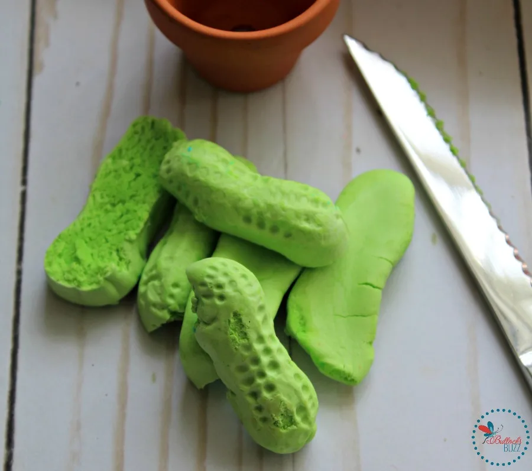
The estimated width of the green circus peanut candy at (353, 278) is 19 mm.
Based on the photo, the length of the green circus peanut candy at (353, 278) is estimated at 52 mm.
